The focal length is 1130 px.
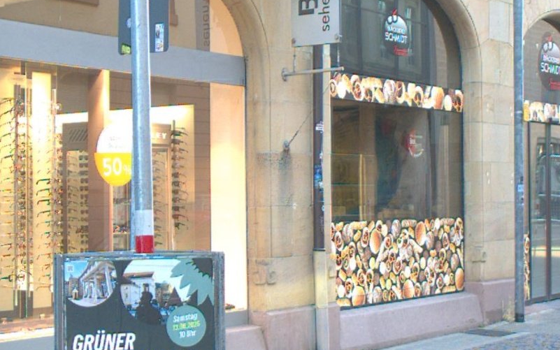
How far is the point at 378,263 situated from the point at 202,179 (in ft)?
7.27

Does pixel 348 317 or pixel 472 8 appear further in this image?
pixel 472 8

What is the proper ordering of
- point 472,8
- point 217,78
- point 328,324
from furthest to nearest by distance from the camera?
point 472,8 > point 328,324 > point 217,78

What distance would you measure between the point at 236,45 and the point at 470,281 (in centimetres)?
460

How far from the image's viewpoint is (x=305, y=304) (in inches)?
398

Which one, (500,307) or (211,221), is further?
(500,307)

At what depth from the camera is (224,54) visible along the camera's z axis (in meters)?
9.57

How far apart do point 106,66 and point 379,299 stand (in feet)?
14.3

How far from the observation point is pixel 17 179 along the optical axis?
27.0 ft

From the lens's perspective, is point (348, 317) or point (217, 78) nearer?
point (217, 78)

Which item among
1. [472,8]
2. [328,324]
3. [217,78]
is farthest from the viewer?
[472,8]

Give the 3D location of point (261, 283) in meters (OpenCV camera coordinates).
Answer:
(-0.16, 0.90, 9.76)

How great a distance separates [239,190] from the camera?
32.8 ft

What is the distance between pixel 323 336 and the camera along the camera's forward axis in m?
10.2

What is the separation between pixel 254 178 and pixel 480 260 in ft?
13.8

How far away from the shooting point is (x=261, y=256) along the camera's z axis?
9.77m

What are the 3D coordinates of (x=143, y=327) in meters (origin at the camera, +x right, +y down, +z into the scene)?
(-0.54, 0.58, 4.47)

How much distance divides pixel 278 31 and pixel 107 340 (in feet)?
18.7

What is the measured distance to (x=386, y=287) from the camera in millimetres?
11576

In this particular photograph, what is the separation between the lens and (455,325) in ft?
40.7

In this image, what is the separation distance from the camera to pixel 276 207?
32.2ft

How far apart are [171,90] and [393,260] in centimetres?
298

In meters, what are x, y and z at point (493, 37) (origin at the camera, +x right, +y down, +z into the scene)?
(2.48, -1.53, 13.31)
